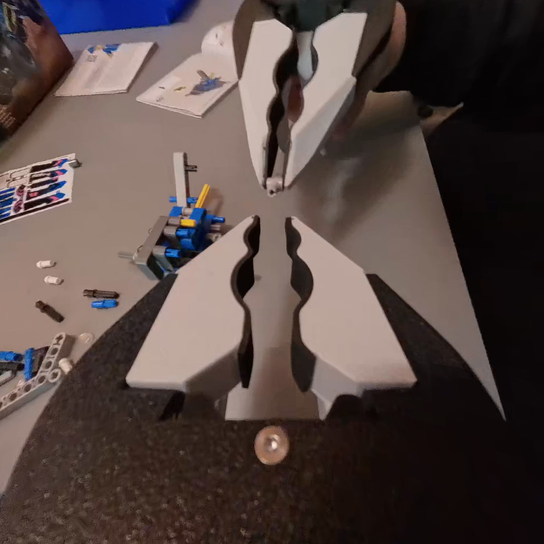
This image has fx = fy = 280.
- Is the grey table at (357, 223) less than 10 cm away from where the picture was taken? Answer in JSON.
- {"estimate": false}
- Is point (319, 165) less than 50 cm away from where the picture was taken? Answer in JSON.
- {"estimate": true}
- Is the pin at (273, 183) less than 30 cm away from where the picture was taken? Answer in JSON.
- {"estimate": true}
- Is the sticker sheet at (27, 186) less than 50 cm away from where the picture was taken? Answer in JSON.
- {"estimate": true}
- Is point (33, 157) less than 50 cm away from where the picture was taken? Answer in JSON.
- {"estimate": true}
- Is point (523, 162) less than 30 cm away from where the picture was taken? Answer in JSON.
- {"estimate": true}
